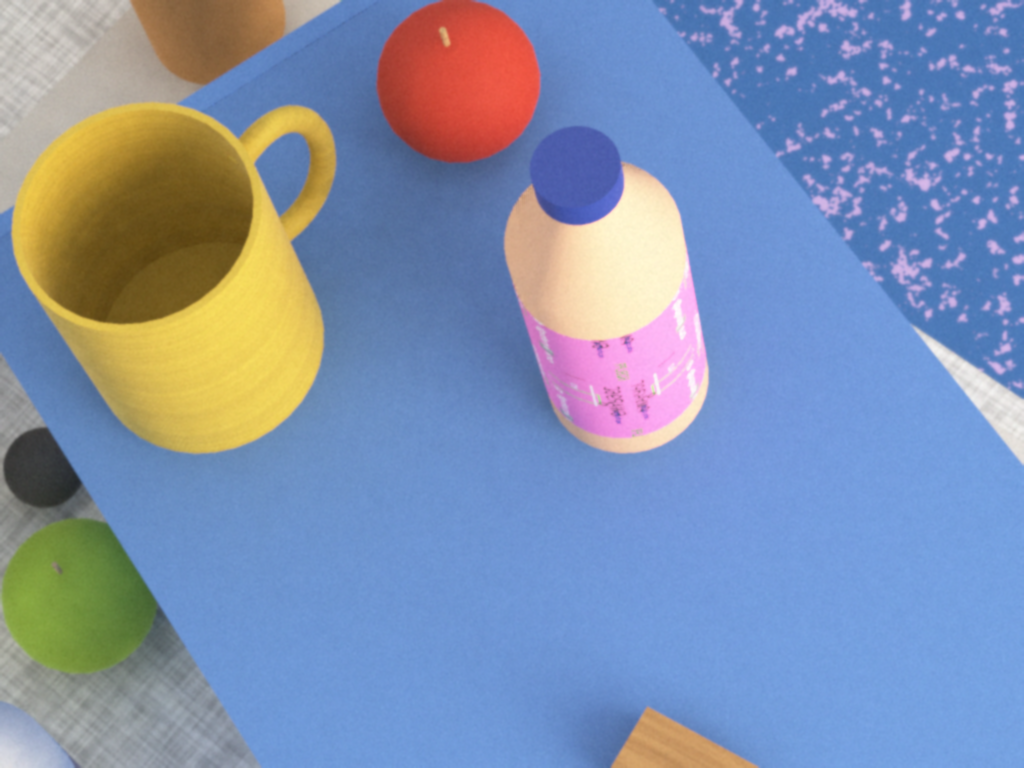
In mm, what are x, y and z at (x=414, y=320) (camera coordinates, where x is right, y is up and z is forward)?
(-38, 25, 1142)

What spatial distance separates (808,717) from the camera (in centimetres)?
105.9

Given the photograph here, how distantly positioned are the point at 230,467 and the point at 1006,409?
1.462 feet

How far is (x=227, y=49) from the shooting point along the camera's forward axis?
59.43 inches

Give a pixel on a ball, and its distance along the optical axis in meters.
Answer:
(39, 470), 1.425 meters

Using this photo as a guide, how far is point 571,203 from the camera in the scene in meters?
0.956

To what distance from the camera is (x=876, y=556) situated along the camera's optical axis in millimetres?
1079

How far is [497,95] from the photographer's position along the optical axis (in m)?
1.121

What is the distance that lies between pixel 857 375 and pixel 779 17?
1.403 meters

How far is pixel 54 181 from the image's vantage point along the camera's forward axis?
1073 millimetres

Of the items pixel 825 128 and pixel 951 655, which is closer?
pixel 951 655

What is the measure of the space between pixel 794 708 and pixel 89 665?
44.0 centimetres

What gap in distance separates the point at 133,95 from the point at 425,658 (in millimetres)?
547

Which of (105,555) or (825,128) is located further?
(825,128)

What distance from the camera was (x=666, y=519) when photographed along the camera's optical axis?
109.6cm

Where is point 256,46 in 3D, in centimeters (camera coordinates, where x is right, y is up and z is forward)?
(-13.2, 17.4, 152.3)

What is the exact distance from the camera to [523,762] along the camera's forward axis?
3.499 ft
